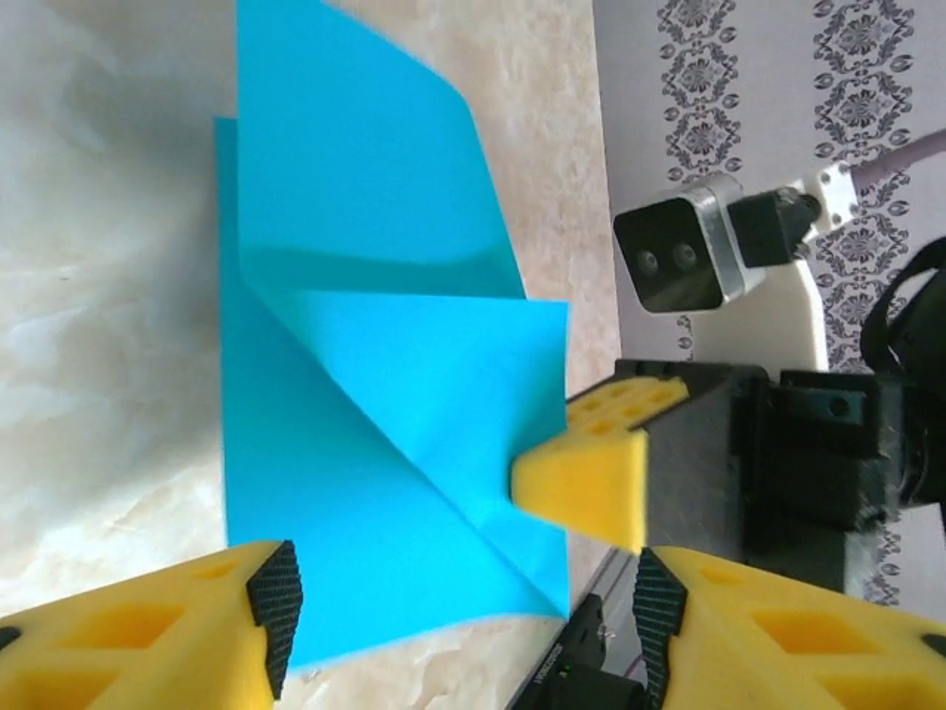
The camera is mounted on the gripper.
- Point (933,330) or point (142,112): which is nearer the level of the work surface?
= point (142,112)
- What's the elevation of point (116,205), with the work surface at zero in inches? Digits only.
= 0.0
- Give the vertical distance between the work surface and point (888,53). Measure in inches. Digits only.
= 8.8
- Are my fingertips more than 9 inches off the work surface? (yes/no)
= No
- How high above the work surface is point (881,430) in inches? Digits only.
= 7.9
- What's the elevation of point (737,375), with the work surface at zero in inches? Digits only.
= 6.5
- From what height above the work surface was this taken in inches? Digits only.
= 7.6
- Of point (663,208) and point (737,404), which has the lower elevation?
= point (663,208)
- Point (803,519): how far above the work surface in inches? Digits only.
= 7.2
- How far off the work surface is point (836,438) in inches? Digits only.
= 7.5
